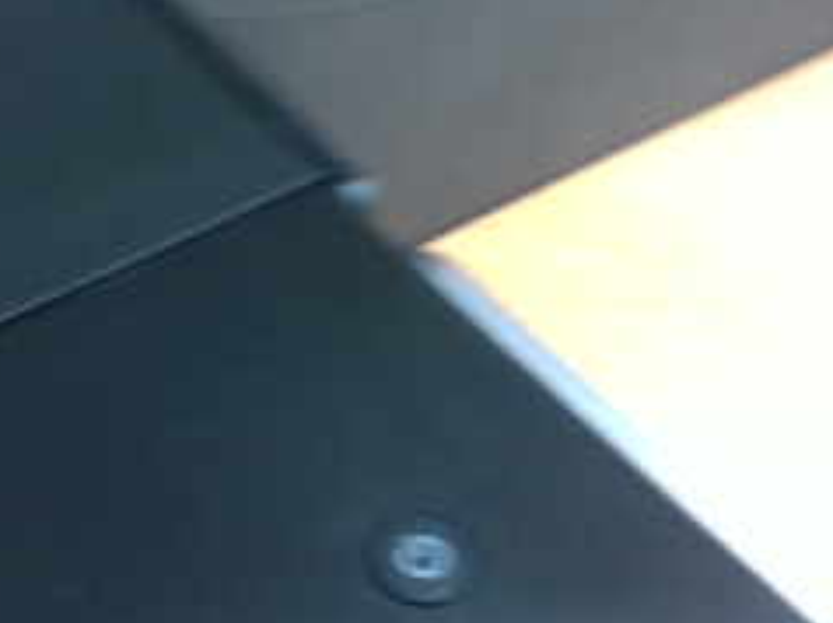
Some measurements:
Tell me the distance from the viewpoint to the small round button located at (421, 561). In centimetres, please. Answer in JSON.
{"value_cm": 12}
